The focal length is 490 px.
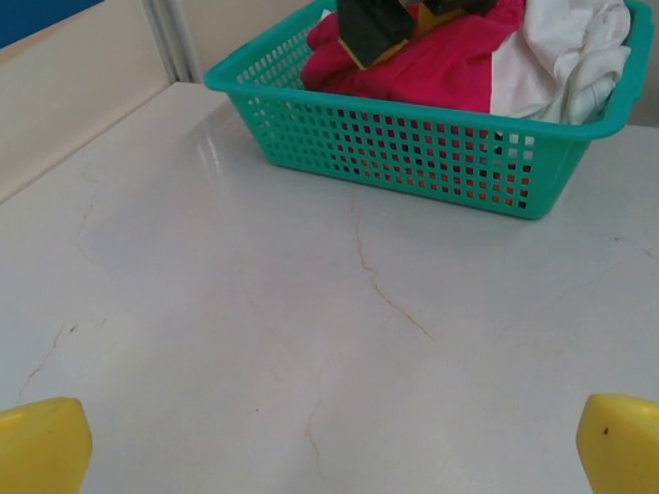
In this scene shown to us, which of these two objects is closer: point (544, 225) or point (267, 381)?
point (267, 381)

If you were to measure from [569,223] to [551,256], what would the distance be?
44mm

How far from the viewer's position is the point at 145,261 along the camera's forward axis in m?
0.429

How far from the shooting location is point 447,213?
425 mm

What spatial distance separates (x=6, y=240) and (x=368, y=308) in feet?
1.223

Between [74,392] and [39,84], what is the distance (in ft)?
1.365

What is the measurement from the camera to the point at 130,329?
37.1cm

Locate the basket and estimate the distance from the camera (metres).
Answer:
(422, 146), 0.388 metres

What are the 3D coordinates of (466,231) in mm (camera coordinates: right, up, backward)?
(113, 13, -407)

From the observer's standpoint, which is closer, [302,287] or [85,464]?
[85,464]

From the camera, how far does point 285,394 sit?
12.37 inches

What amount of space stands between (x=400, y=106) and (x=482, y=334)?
0.172 meters

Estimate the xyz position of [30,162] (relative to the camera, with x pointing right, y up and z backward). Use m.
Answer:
(-0.361, 0.102, -0.583)

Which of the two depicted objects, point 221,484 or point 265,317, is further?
point 265,317

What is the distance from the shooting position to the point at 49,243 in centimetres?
46.5

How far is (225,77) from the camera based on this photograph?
46.0cm

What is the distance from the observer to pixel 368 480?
0.269m

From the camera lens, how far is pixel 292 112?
42.4cm
